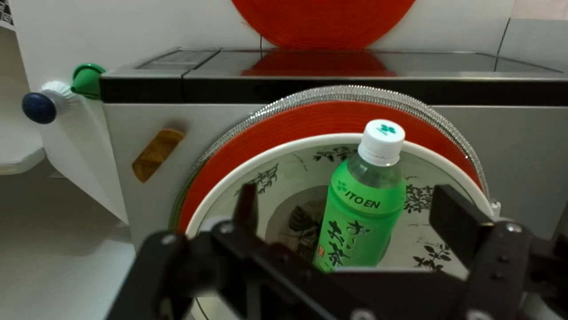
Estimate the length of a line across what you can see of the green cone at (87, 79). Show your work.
Physical size ~ 6.5 cm
Endpoints: (84, 96), (91, 63)
Apparent size = sqrt((91 - 84)**2 + (96 - 63)**2) = 34 px
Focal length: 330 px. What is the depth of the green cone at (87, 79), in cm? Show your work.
Depth = focal length * physical size / apparent size = 330 * 6.5 / 34 = 63.1 cm
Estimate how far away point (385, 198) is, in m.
0.248
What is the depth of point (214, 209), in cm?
32.7
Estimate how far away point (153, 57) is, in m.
0.464
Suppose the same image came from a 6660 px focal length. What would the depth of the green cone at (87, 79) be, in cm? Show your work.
Depth = focal length * physical size / apparent size = 6660 * 6.5 / 34 = 1273.2 cm
